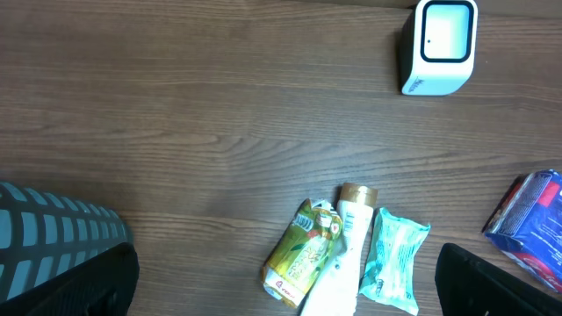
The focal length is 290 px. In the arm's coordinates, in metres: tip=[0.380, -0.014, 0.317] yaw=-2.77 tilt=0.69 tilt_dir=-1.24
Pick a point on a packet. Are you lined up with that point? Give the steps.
Packet: pixel (299, 257)
Spot straight below the gripper: (273, 234)
Gap right in the image ≈ 0.033 m
Gap up in the image ≈ -0.027 m
Image right, in the arm's axes = (cos(yaw), sin(yaw)) = (cos(-2.77), sin(-2.77)) = (-0.932, -0.363)
Image up, in the arm's axes = (-sin(yaw), cos(yaw)) = (0.363, -0.932)
Move = gap right · image right + gap up · image up = 0.033 · (-0.932, -0.363) + (-0.027) · (0.363, -0.932) = (-0.041, 0.013) m
New position = tip + move = (0.380, -0.014) + (-0.041, 0.013) = (0.339, -0.001) m
Distance to move = √((-0.041)² + 0.013²) = 0.043 m
Lined up (within 0.02 m)? 0.043 ≥ 0.02, so no
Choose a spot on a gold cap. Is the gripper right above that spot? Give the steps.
Gold cap: pixel (356, 193)
Spot straight below the gripper: (273, 234)
Gap right in the image ≈ 0.107 m
Gap up in the image ≈ 0.055 m
Image right, in the arm's axes = (cos(yaw), sin(yaw)) = (cos(-2.77), sin(-2.77)) = (-0.932, -0.363)
Image up, in the arm's axes = (-sin(yaw), cos(yaw)) = (0.363, -0.932)
Move = gap right · image right + gap up · image up = 0.107 · (-0.932, -0.363) + 0.055 · (0.363, -0.932) = (-0.080, -0.090) m
New position = tip + move = (0.380, -0.014) + (-0.080, -0.090) = (0.300, -0.104) m
Distance to move = √((-0.080)² + (-0.090)²) = 0.120 m
Lined up (within 0.02 m)? 0.120 ≥ 0.02, so no
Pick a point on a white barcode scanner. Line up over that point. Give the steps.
White barcode scanner: pixel (437, 40)
Spot straight below the gripper: (273, 234)
Gap right in the image ≈ 0.227 m
Gap up in the image ≈ 0.270 m
Image right, in the arm's axes = (cos(yaw), sin(yaw)) = (cos(-2.77), sin(-2.77)) = (-0.932, -0.363)
Image up, in the arm's axes = (-sin(yaw), cos(yaw)) = (0.363, -0.932)
Move = gap right · image right + gap up · image up = 0.227 · (-0.932, -0.363) + 0.270 · (0.363, -0.932) = (-0.114, -0.334) m
New position = tip + move = (0.380, -0.014) + (-0.114, -0.334) = (0.266, -0.348) m
Distance to move = √((-0.114)² + (-0.334)²) = 0.353 m
Already lined up (within 0.02 m)? 0.353 ≥ 0.02, so no
